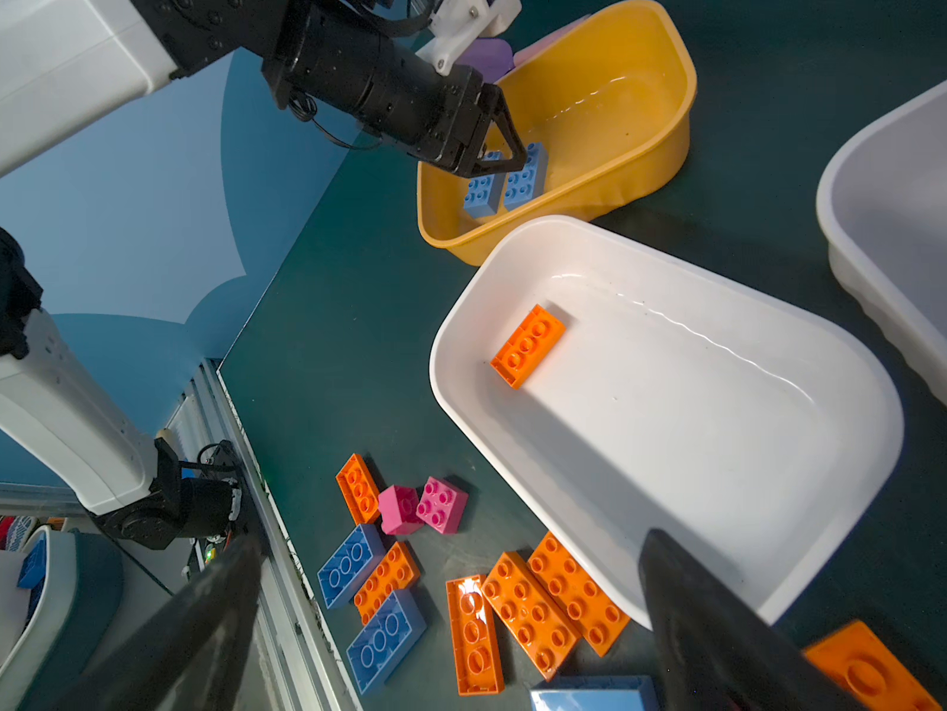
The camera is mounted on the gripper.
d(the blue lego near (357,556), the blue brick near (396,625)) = 65 mm
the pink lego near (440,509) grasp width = 36 mm
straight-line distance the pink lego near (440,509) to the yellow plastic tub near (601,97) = 393 mm
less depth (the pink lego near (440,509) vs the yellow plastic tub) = the pink lego
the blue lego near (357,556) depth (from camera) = 359 mm
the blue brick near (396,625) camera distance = 316 mm
